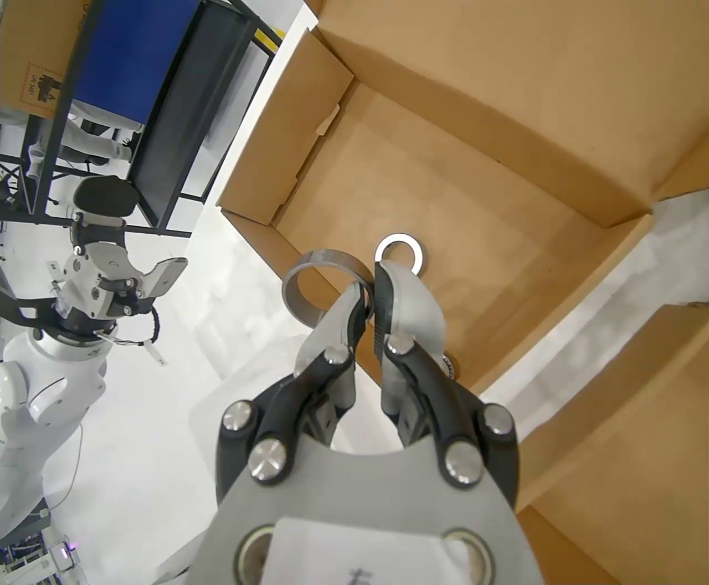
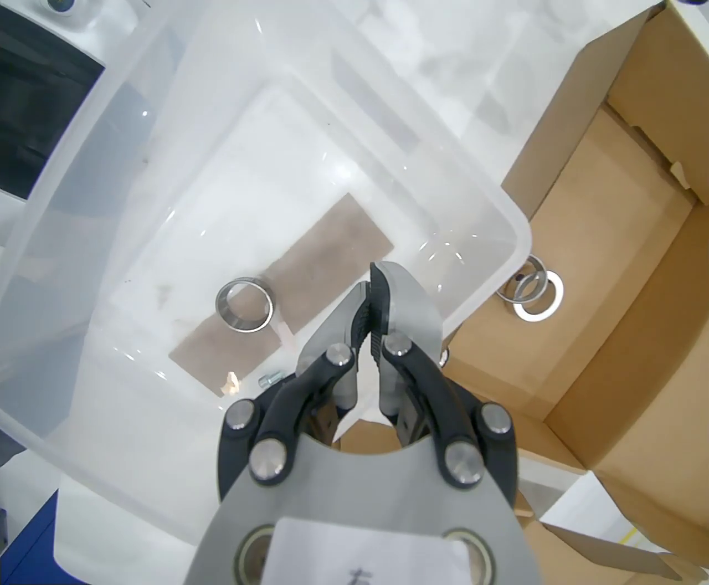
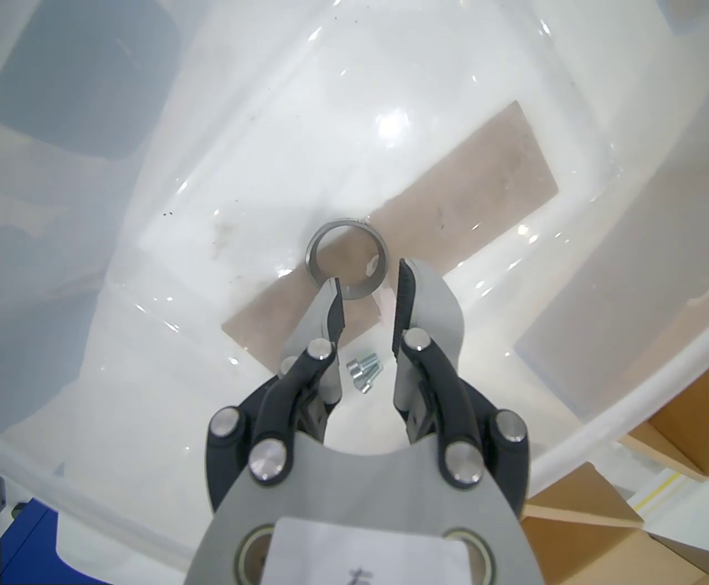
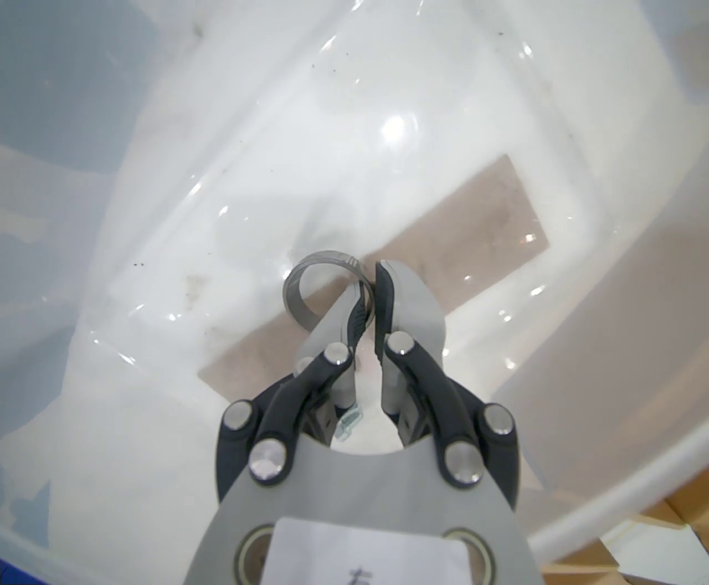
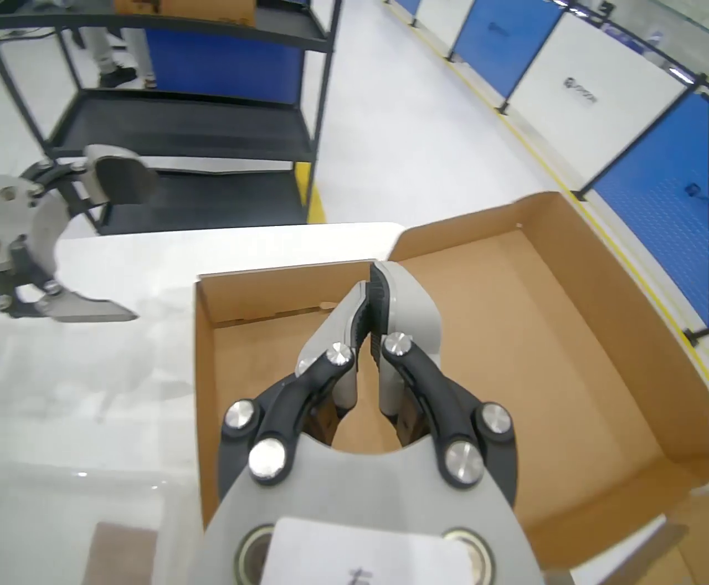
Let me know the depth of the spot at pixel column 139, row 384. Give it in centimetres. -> 26.3
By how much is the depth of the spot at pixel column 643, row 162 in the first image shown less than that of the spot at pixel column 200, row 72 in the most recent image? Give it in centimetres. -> 90.3
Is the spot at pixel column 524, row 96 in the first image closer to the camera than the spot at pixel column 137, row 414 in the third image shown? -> yes
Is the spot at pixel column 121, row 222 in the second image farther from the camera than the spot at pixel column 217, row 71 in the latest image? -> no
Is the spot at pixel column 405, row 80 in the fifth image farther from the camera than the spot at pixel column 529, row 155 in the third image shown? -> yes
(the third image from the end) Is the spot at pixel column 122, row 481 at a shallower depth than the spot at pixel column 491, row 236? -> no
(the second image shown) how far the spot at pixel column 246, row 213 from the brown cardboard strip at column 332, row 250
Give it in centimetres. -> 7.6
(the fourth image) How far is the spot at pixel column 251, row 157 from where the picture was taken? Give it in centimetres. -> 12.5
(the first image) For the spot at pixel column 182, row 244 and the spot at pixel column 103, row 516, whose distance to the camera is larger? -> spot at pixel column 103, row 516
